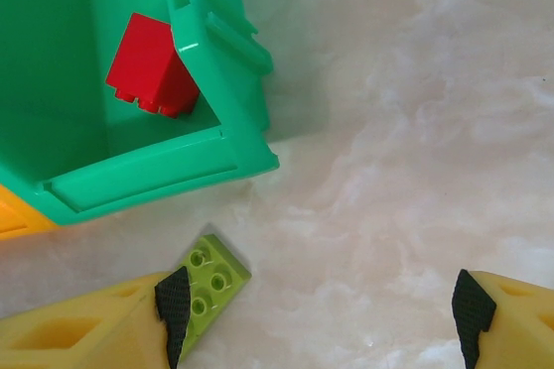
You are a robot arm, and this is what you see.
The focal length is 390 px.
how far forward along the gripper's pointing direction is the red lego relative to the finger tips
Report lengths in centimetres.
11.3
how far forward along the gripper's pointing direction is the green container at (84, 155) relative to the finger tips
Report lengths in centimetres.
11.7
Please give the horizontal and the vertical move that line up the jaws with the red lego. Report lengths in centimetres. Use signs: + is left and down.
[8.0, -2.2]
